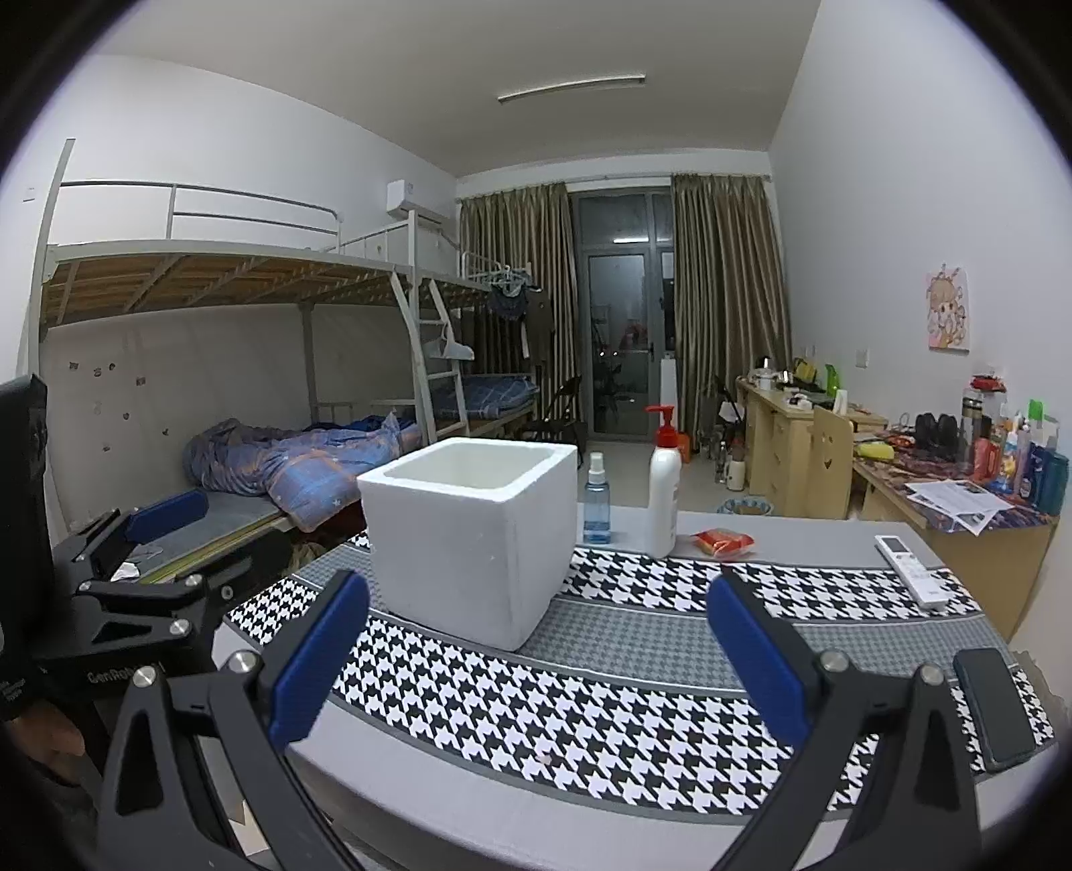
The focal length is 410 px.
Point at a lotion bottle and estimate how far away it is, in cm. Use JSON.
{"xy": [664, 476], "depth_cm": 49.1}
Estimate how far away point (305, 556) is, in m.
1.620
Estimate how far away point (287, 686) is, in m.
0.063
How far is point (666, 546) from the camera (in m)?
0.516
